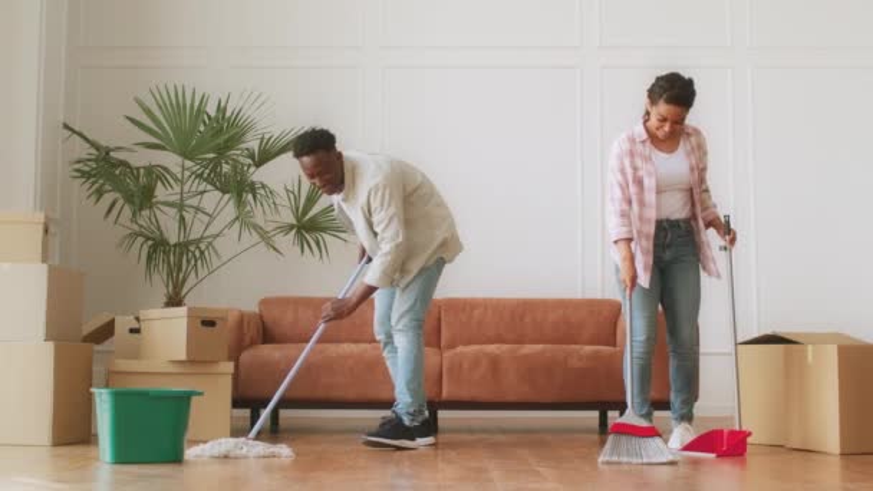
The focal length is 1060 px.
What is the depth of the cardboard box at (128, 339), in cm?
415.6
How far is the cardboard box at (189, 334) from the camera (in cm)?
385.2
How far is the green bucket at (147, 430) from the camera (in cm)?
284.3
